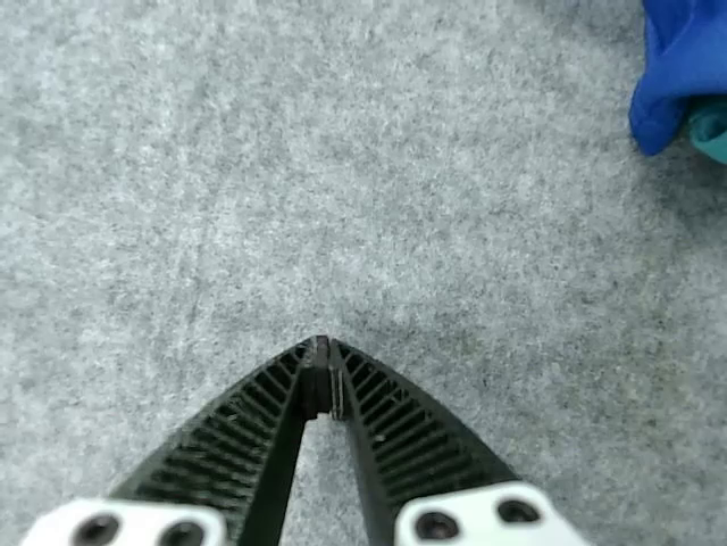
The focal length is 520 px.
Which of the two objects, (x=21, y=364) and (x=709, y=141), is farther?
(x=21, y=364)

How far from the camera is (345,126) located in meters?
0.137

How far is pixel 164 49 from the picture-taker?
0.144 metres

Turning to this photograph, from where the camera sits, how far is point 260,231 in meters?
0.137

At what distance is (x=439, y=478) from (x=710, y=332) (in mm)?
84

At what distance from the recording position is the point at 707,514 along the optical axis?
0.120 m

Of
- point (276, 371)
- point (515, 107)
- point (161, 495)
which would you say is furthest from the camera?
point (515, 107)

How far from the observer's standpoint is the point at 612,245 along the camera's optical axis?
0.127 meters

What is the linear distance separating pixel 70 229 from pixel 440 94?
10.6 cm

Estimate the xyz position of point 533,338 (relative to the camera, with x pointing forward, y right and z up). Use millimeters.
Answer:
(127, 45, -18)

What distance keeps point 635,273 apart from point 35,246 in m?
0.157

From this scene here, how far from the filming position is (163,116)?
0.467 ft

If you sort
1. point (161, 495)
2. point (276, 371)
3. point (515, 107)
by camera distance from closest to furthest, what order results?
point (161, 495), point (276, 371), point (515, 107)

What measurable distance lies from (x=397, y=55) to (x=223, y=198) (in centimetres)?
6.0

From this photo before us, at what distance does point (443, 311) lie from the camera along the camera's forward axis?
0.427 ft

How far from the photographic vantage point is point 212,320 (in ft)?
0.449

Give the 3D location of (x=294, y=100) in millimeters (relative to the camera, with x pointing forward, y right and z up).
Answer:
(139, -15, 44)

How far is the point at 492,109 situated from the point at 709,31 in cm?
4.8

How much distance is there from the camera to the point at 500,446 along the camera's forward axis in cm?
12.7

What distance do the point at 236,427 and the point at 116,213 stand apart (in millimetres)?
80

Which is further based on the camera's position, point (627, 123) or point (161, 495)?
point (627, 123)

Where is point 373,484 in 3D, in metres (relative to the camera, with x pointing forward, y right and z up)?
(0.081, 0.004, -0.034)

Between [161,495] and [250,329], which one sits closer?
[161,495]
